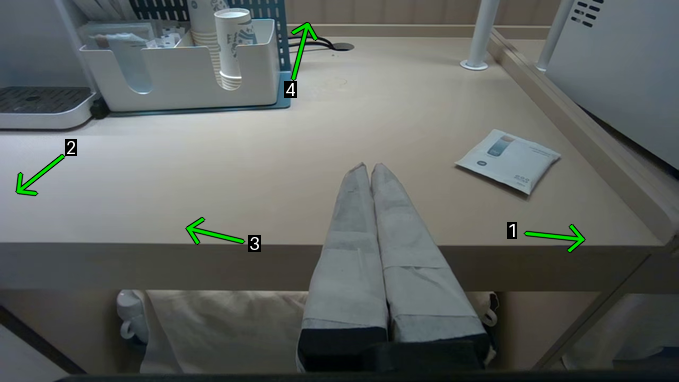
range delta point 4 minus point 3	47.4 cm
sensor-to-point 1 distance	36.3 cm
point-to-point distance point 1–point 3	42.1 cm
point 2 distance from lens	42.8 cm
